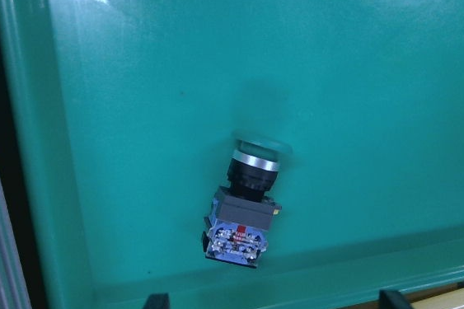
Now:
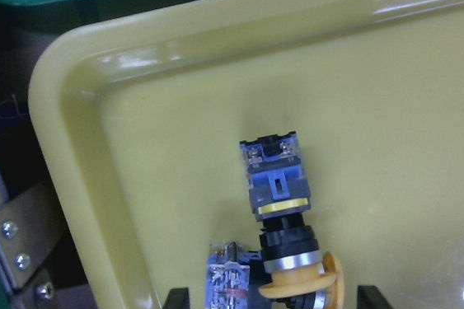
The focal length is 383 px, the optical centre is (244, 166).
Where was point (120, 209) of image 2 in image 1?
out of view
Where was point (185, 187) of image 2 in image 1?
out of view
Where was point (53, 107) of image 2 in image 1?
out of view
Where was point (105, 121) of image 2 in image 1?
out of view
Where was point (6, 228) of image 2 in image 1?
out of view
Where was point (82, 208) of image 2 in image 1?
out of view
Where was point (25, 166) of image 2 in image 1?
out of view
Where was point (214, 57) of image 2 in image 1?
out of view
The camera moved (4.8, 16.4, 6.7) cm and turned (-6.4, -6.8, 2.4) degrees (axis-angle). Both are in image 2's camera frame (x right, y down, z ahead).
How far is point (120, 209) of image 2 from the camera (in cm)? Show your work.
In image 1: out of view, so can't triangulate
Depth ≈ 21.4 cm
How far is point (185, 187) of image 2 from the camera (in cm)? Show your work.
In image 1: out of view, so can't triangulate
Depth ≈ 22.3 cm
